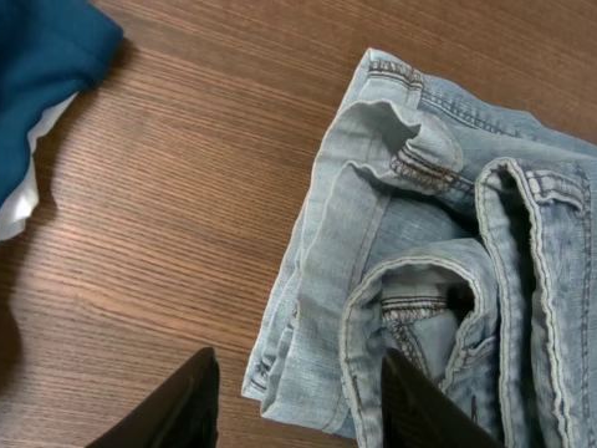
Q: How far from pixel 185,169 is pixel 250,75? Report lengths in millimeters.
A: 62 mm
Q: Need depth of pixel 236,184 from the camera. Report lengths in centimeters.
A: 20.8 cm
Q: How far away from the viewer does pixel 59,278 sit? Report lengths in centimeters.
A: 18.5 cm
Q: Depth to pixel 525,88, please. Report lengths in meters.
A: 0.260 m
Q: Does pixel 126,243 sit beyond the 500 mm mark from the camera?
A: no
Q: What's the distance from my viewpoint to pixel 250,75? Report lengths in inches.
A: 8.5 in
